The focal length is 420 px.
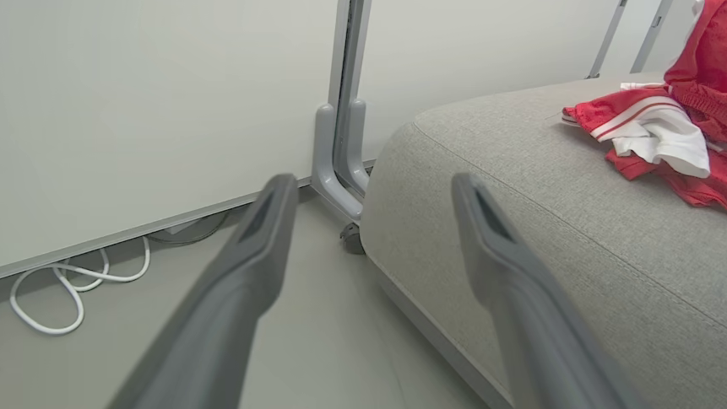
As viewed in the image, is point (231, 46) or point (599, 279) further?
point (231, 46)

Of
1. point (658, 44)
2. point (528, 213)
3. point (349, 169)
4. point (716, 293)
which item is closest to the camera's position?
point (716, 293)

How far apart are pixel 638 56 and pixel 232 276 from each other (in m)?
1.69

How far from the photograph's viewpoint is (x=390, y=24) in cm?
78.2

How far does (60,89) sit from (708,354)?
28.85 inches

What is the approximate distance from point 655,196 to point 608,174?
4.9 centimetres

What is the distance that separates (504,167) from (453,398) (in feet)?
1.15

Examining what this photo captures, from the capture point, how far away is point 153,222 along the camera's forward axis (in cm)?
71.2

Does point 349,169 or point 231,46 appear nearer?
point 231,46

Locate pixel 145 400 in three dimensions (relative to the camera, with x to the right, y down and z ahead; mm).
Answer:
(-28, 25, 57)

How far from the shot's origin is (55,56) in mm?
498

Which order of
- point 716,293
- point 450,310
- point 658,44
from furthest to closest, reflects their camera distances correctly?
point 658,44 → point 450,310 → point 716,293

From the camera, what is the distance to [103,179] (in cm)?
62.1

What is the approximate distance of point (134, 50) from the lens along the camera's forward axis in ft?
1.79

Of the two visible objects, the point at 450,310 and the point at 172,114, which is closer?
the point at 450,310

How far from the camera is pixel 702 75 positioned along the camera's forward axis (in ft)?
1.21

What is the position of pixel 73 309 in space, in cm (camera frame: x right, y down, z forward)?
(-43.4, 15.8, 65.2)

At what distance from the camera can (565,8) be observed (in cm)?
111.9

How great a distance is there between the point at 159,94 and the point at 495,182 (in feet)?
1.59

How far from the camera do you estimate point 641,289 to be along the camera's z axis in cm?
34.2

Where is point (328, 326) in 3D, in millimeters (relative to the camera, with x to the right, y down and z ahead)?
(-52, 193, 682)

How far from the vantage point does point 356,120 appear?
865mm

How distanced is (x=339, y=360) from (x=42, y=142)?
0.50m
